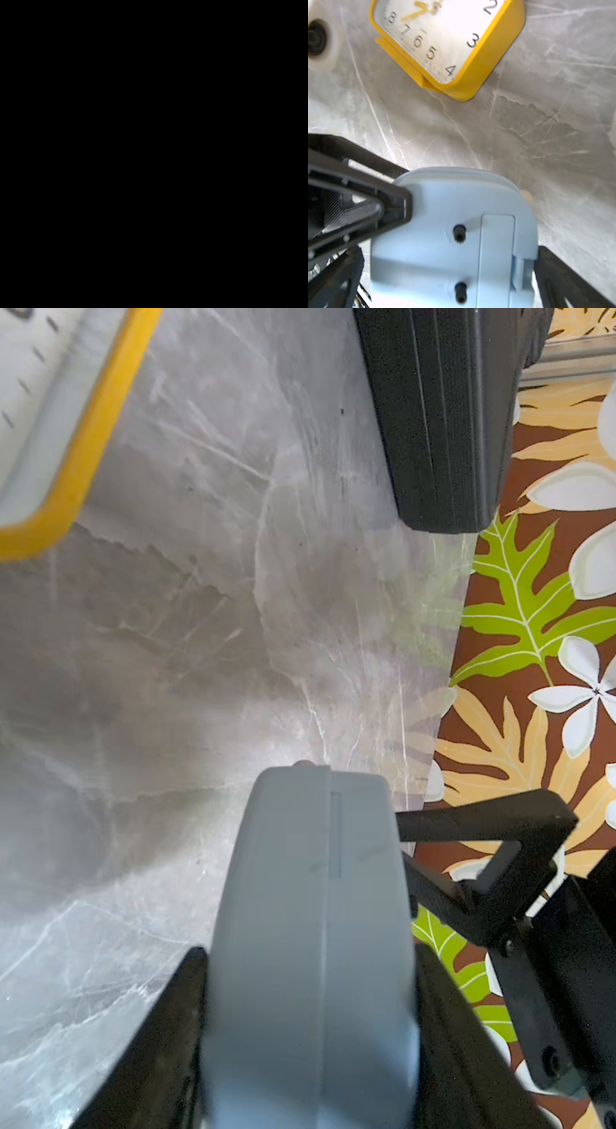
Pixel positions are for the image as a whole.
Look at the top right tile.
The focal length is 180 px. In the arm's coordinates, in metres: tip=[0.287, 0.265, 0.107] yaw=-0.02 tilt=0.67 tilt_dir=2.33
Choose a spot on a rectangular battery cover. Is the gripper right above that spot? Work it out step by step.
Rectangular battery cover: at (496, 259)
Where the gripper would land: (447, 255)
Gap right in the image: about 0.025 m
Gap up in the image: about 0.003 m
Image right, in the arm's axes = (cos(yaw), sin(yaw)) = (cos(-0.02), sin(-0.02)) = (1.000, -0.020)
Image up, in the arm's axes = (-sin(yaw), cos(yaw)) = (0.020, 1.000)
Move = gap right * image right + gap up * image up = 0.025 * (1.000, -0.020) + 0.003 * (0.020, 1.000) = (0.025, 0.003) m
Target = tip + move = (0.287, 0.265) + (0.025, 0.003) = (0.312, 0.268) m
Distance to move = sqrt(0.025^2 + 0.003^2) = 0.025 m
Lined up (within 0.02 m)? 0.025 >= 0.02, so no
